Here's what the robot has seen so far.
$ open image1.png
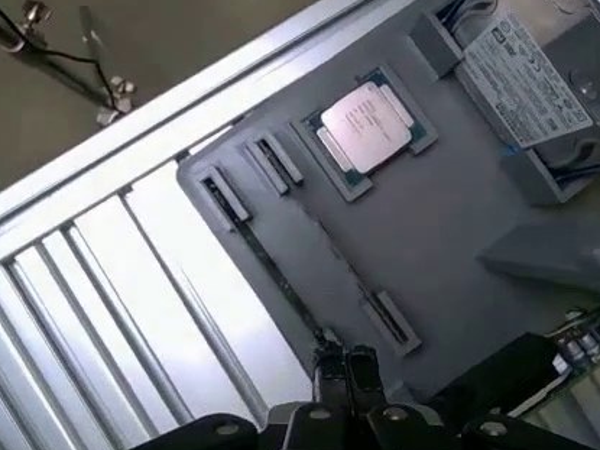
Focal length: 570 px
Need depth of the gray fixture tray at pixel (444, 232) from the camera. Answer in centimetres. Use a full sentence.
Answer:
The camera sees the gray fixture tray at pixel (444, 232) at a depth of 32.9 cm.
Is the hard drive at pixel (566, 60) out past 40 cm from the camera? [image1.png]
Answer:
No
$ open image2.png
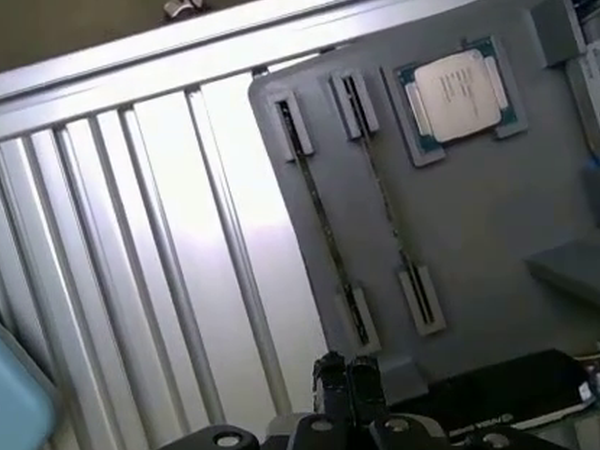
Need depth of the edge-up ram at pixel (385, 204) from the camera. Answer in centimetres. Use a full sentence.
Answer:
Along the camera's viewing axis, the edge-up ram at pixel (385, 204) is 31.3 cm out.
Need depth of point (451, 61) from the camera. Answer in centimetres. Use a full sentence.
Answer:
Judging by eye, point (451, 61) is 29.5 cm from the camera.
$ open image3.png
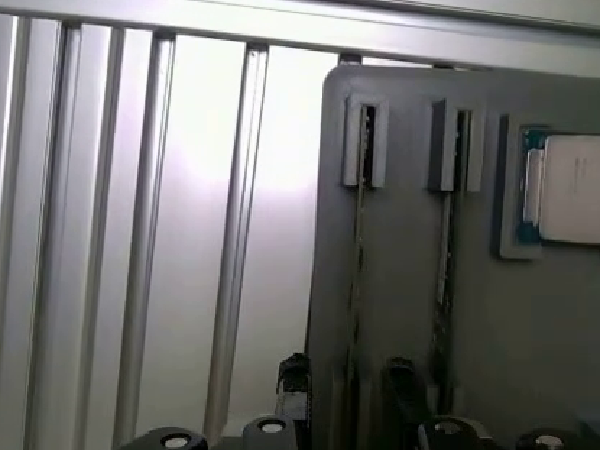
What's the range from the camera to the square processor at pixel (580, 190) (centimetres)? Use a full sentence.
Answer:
From where the picture was taken, the square processor at pixel (580, 190) is about 22.0 cm away.
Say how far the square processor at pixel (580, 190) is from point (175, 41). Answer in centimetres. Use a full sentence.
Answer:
The actual distance between the square processor at pixel (580, 190) and point (175, 41) is close to 17.5 cm.
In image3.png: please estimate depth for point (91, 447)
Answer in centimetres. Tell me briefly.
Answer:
The camera sees point (91, 447) at a depth of 25.0 cm.
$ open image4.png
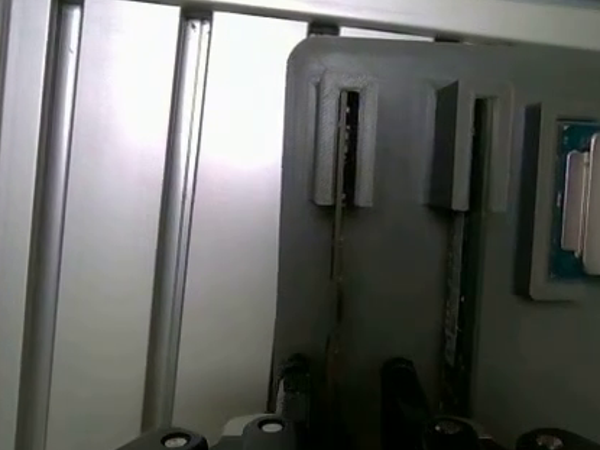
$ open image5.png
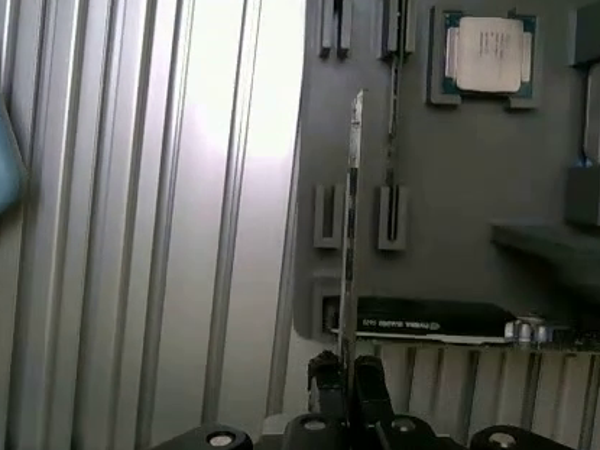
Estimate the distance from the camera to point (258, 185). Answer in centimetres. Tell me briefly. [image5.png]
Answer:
Point (258, 185) lies at roughly 34.0 cm from the camera.
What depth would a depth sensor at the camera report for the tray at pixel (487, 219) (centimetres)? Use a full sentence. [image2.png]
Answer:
The camera sees the tray at pixel (487, 219) at a depth of 31.4 cm.
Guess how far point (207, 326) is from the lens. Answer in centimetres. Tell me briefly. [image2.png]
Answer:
Looking through the camera, point (207, 326) is about 32.9 cm away.
